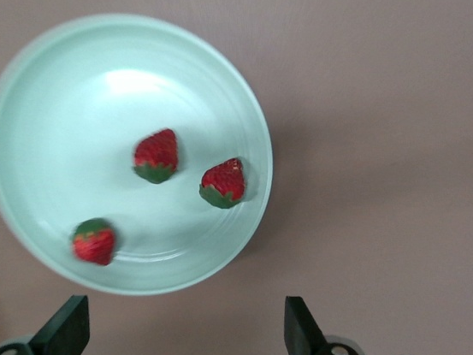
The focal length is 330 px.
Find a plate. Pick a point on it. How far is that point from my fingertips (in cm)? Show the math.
Where the fingertips would meet: pixel (187, 303), depth ≈ 16.4 cm
Plate: pixel (78, 115), depth ≈ 23.9 cm
Ahead = object depth − fingertip depth = 23.9 − 16.4 = 7.5 cm
Right of the fingertips ≈ -8.4 cm
Down from the fingertips ≈ -10.8 cm
Distance = √(ahead² + right² + down²) = √(7.5² + (-8.4)² + (-10.8)²) = 15.6 cm
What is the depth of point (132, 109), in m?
0.24
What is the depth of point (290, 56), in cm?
23.2
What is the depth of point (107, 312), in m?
0.29
